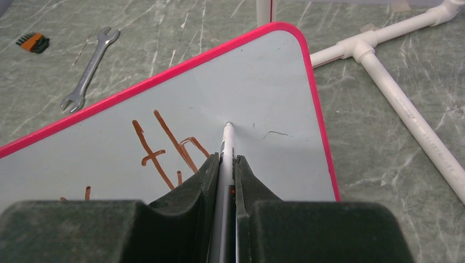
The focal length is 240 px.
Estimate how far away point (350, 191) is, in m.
0.360
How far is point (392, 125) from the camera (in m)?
0.395
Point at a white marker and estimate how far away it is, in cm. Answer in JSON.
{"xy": [226, 143], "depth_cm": 15.5}
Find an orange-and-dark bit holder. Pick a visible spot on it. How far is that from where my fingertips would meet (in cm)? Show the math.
Where the fingertips would meet: at (227, 160), depth ≈ 14.9 cm
Orange-and-dark bit holder: at (33, 42), depth ≈ 55.0 cm
Ahead = object depth - fingertip depth = 55.0 - 14.9 = 40.1 cm
Right of the fingertips ≈ -47.0 cm
Down from the fingertips ≈ -22.5 cm
Straight-line distance = sqrt(ahead^2 + right^2 + down^2) = sqrt(40.1^2 + (-47.0)^2 + (-22.5)^2) = 65.8 cm
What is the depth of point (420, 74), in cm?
42.6
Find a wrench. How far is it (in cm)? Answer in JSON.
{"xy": [90, 66], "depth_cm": 51.0}
